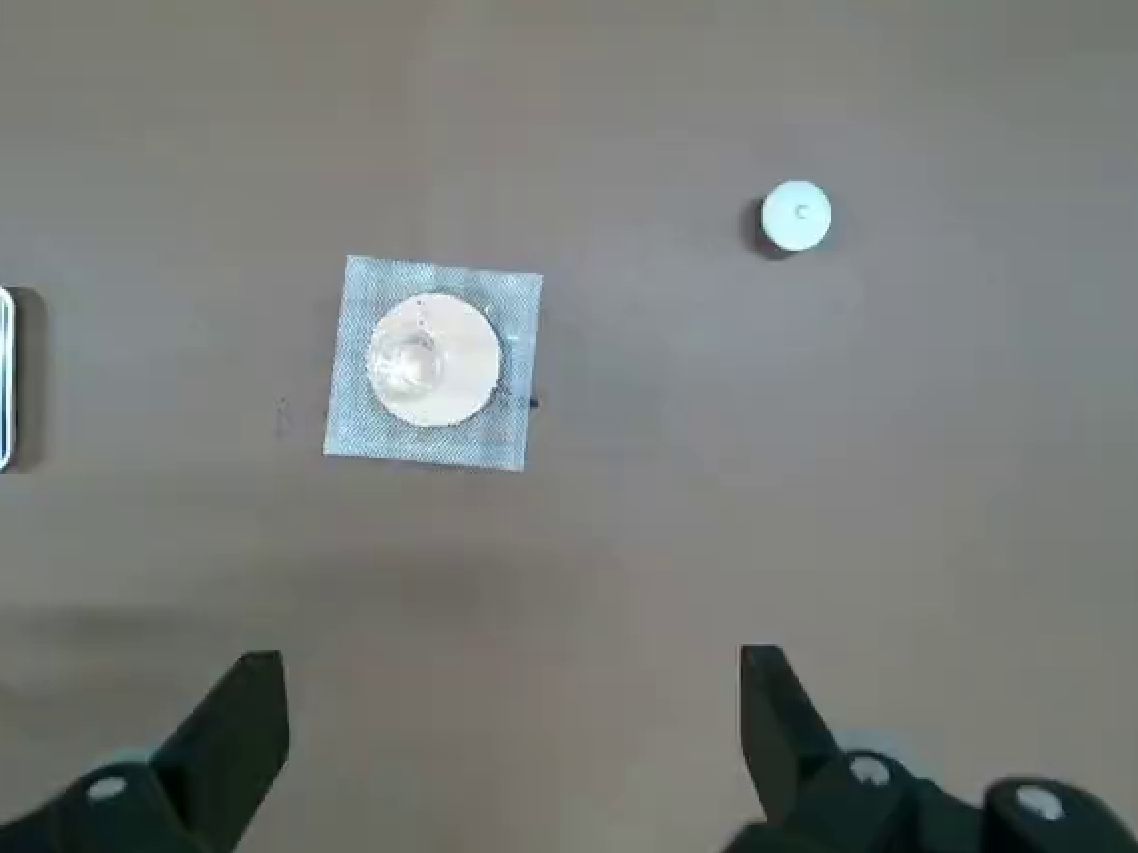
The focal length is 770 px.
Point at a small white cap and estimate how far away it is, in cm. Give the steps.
Location: (796, 218)
Edge pixels: (771, 190), (822, 241)
Span in the image = √((822 - 771)² + (241 - 190)²) = 72 px
Actual span ≈ 5.5 cm
Depth = focal length · actual span / span in the image = 770 · 5.5 / 72 = 58.8 cm
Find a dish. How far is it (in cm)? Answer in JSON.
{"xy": [433, 361], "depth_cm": 47.9}
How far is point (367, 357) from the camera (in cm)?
48.1
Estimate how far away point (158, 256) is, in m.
0.616
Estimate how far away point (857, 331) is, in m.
0.617
